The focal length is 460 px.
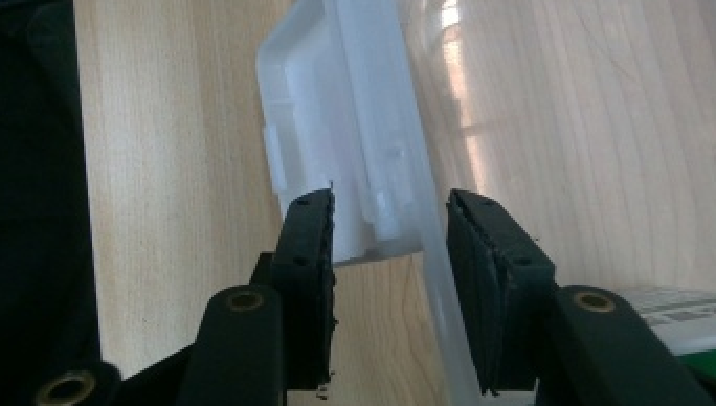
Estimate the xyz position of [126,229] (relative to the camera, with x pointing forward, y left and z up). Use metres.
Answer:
(0.183, 0.094, -0.011)

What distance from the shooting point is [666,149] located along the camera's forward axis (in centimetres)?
17.9

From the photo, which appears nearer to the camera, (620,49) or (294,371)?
(294,371)

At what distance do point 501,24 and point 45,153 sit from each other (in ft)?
0.77

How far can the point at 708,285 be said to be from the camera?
0.17 m

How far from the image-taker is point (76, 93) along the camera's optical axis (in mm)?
268

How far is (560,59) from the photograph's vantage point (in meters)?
0.18

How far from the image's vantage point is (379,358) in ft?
0.57

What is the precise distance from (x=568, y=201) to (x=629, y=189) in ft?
0.08

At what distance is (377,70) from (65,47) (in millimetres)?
292

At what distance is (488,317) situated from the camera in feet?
0.26

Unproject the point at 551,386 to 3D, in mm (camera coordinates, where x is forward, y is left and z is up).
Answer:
(67, -28, -27)

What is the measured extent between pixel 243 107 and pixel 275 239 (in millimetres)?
56

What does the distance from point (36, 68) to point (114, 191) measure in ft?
0.46

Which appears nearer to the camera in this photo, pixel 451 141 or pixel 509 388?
pixel 509 388

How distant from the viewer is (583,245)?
0.574ft

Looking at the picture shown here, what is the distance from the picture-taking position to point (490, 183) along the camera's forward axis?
0.589ft

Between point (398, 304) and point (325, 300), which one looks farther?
point (398, 304)

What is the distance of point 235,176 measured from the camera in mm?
184

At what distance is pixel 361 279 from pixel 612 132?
0.12 meters

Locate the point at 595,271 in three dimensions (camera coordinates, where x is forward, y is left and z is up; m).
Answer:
(0.174, -0.090, -0.026)
